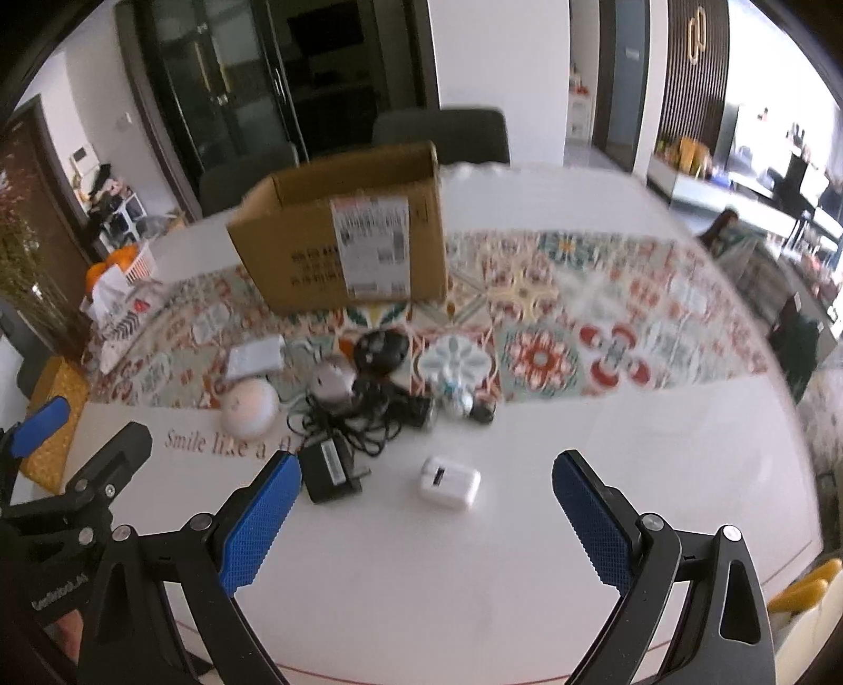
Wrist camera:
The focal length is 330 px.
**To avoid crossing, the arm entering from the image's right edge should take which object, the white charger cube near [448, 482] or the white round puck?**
The white charger cube

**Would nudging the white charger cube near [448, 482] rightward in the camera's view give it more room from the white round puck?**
Yes

